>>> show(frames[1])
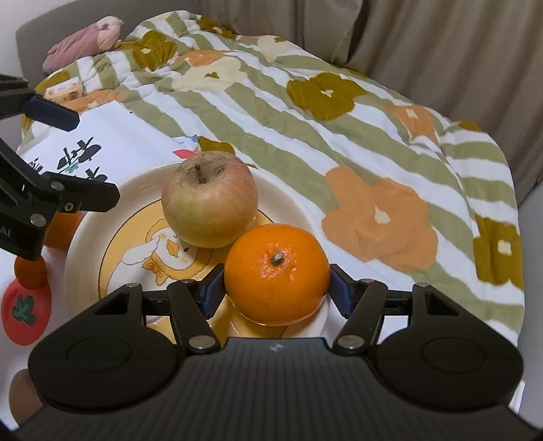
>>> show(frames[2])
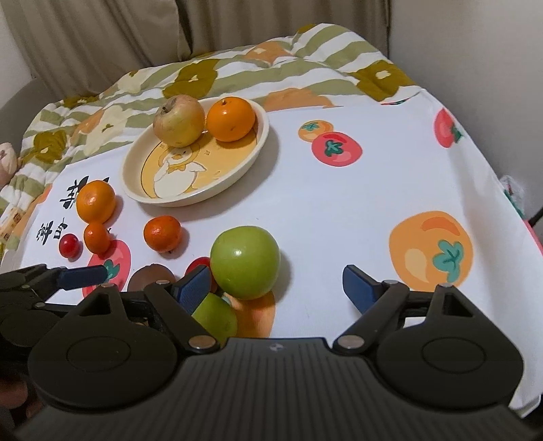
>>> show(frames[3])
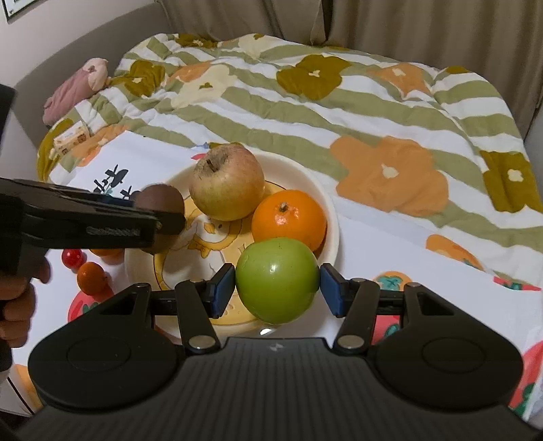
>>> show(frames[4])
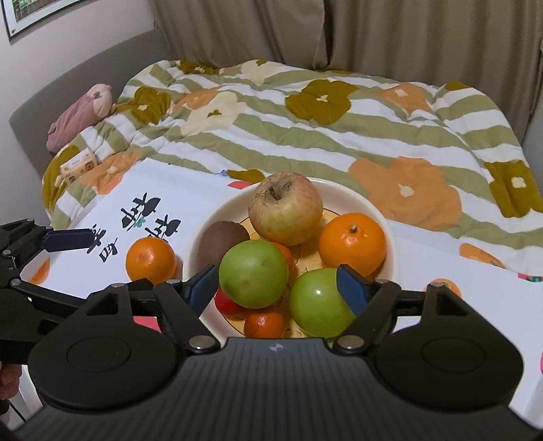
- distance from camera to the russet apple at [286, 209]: 22.0 cm
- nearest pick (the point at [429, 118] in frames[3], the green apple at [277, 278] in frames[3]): the green apple at [277, 278] in frames[3]
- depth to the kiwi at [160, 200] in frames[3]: 20.2 cm
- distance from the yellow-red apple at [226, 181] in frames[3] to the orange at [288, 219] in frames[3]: 6.1 cm
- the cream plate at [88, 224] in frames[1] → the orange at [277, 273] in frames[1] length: 16.4 cm
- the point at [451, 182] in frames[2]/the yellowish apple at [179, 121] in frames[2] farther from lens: the yellowish apple at [179, 121] in frames[2]
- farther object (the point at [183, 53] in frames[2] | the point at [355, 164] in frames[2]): the point at [183, 53] in frames[2]
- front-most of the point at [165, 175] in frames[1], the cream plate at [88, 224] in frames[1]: the cream plate at [88, 224] in frames[1]
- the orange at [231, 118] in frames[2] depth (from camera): 28.4 cm
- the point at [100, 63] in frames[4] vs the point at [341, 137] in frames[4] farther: the point at [100, 63] in frames[4]
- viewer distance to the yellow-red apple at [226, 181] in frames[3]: 20.8 cm
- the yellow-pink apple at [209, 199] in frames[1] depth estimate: 15.7 cm
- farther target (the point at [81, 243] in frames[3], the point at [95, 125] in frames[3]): the point at [95, 125] in frames[3]
